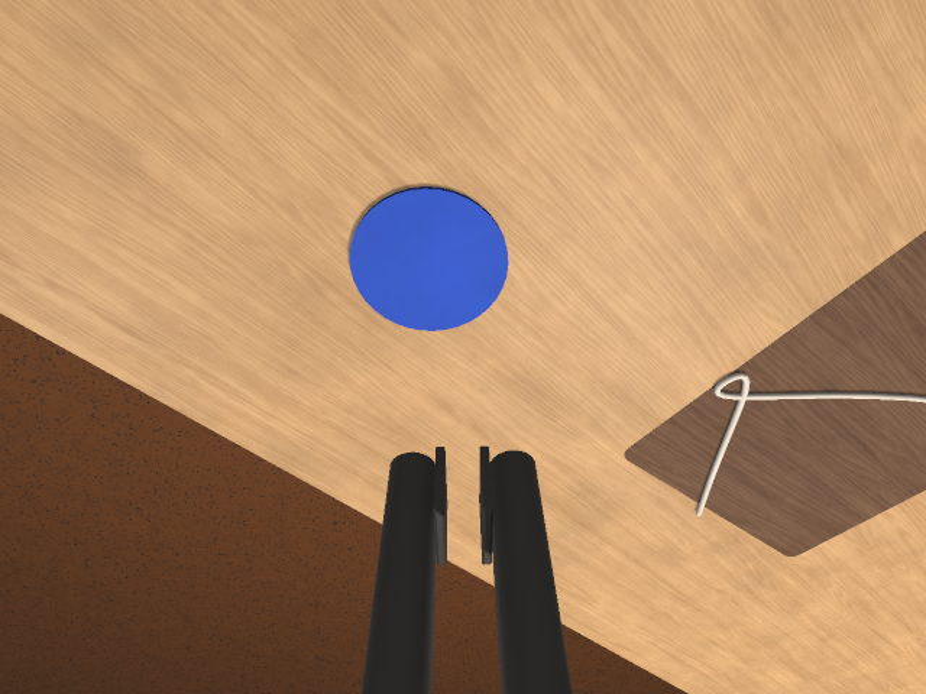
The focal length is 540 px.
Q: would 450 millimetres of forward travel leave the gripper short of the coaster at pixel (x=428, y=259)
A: no
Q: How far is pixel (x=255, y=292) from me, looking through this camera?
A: Depth: 369 millimetres.
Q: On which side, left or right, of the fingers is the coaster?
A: Left!
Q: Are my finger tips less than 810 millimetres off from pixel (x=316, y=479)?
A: yes
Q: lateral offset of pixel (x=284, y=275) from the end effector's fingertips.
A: 116 millimetres left, more or less.
